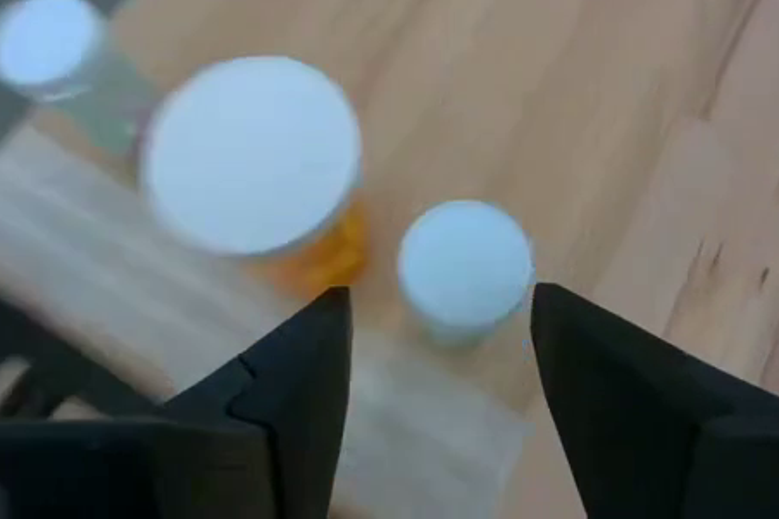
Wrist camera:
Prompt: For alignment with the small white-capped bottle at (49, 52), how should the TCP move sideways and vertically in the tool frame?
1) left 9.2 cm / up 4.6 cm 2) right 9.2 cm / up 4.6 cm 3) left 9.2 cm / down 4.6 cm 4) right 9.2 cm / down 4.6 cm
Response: 1)

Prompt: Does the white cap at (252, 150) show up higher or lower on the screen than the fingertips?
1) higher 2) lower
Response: 1)

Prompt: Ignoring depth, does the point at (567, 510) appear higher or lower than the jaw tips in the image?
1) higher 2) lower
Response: 2)

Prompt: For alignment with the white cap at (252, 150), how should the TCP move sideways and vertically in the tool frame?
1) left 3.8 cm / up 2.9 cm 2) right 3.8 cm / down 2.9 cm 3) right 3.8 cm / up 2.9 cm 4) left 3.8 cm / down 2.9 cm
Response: 1)

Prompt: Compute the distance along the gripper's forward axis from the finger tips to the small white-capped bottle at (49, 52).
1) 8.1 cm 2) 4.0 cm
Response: 2)

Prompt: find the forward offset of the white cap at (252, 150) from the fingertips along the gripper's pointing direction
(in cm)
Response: 1.2 cm

